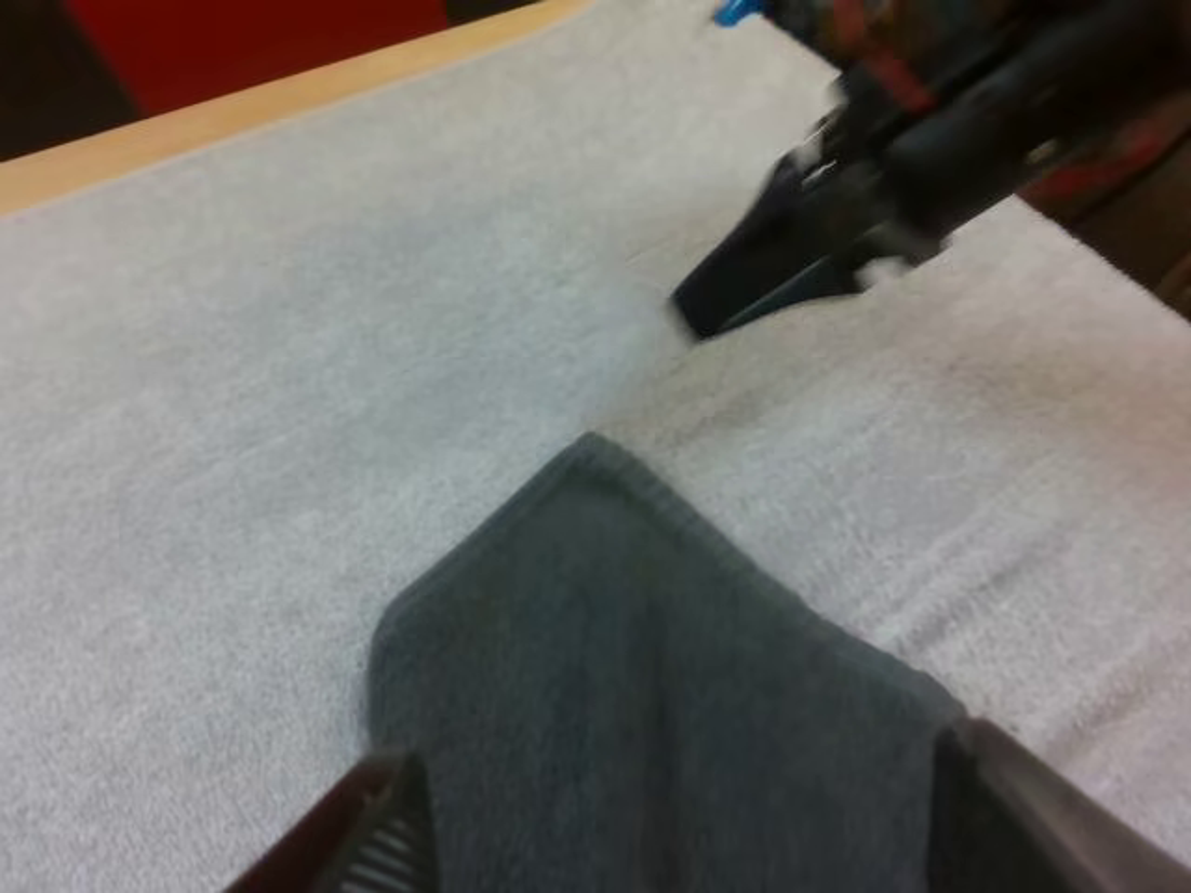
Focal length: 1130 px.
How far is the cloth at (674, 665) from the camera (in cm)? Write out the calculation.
Actual span ≈ 21.7 cm
Edge pixels: (371, 665), (901, 665)
Span in the image = 901 - 371 = 530 px
Distance from the camera = focal length * actual span / span in the image = 1130 * 21.7 / 530 = 46.3 cm
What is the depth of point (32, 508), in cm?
46.4
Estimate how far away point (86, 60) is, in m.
0.830
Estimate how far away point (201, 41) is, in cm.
87.8
